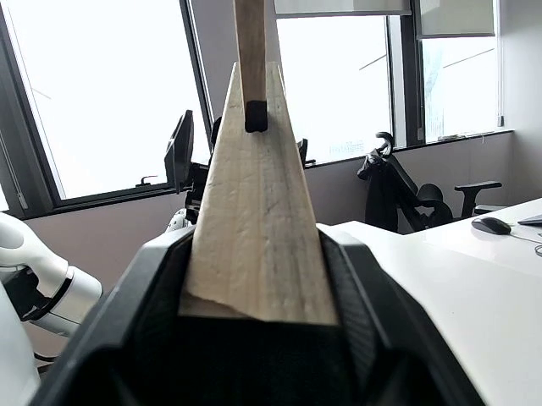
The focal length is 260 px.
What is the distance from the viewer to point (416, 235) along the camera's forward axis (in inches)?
31.14

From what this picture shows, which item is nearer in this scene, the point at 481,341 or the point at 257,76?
the point at 257,76

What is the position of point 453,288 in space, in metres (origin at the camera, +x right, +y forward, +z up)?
(0.375, 0.515, -0.142)

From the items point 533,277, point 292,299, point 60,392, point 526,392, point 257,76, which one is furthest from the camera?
point 533,277

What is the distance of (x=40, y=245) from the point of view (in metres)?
0.327

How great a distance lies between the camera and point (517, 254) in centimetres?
59.4

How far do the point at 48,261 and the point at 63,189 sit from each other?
128.6 centimetres

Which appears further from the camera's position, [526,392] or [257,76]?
[526,392]

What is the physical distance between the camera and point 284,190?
0.095 meters

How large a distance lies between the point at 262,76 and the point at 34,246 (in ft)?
1.193

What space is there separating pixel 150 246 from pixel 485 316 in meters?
0.550

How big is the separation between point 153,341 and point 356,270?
52mm

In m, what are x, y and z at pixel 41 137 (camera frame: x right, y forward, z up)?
(-1.117, 1.274, 0.399)

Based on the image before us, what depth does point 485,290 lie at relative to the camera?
489 millimetres

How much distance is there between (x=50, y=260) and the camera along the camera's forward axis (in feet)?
1.084

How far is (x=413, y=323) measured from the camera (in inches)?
2.11

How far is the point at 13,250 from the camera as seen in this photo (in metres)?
0.293

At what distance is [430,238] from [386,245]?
0.130 metres

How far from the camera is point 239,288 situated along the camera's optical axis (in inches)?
2.89

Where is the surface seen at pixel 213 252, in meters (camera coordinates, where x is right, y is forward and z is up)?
(-0.017, 0.081, -0.011)

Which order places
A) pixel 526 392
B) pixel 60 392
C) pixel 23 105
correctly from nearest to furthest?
pixel 60 392 → pixel 526 392 → pixel 23 105

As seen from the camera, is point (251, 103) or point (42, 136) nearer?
point (251, 103)
